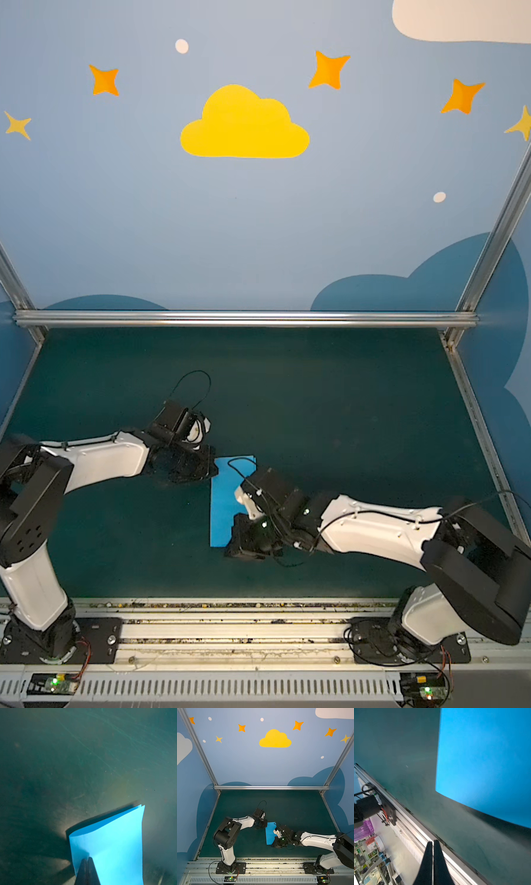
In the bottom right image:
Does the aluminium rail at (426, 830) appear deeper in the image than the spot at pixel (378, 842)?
no
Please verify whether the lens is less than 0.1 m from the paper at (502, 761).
yes
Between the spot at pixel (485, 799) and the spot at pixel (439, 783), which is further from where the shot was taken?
the spot at pixel (439, 783)
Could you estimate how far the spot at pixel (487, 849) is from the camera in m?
0.120 m
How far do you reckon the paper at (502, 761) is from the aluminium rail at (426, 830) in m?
0.168 m
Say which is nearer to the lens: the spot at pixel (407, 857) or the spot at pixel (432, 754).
the spot at pixel (432, 754)
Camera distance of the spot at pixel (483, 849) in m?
0.124 m
